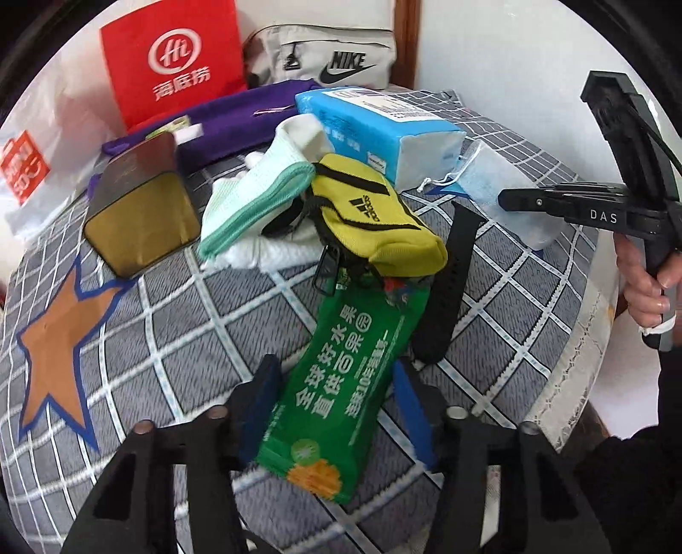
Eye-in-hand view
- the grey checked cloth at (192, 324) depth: 5 inches
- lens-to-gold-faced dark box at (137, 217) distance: 5 inches
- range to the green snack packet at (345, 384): 4 inches
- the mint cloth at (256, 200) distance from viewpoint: 4 inches
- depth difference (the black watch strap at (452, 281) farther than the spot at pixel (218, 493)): 4 inches
